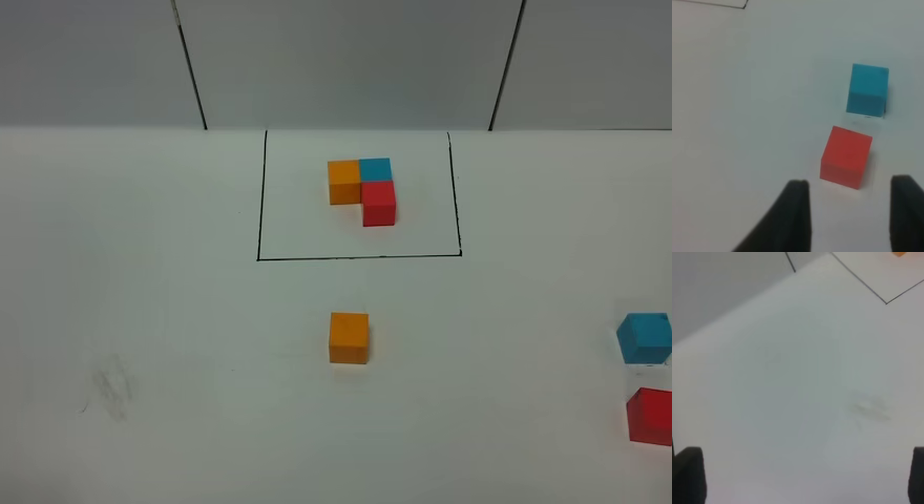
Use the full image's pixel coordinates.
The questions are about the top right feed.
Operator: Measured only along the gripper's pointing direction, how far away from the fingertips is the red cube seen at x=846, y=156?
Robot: That'd be 21.5 centimeters.
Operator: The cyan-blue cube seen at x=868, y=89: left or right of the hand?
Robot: Looks like right.
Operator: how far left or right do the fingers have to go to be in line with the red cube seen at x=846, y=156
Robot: 1.6 centimeters to the right, more or less.
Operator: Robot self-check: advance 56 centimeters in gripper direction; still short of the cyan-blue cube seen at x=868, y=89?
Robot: No.
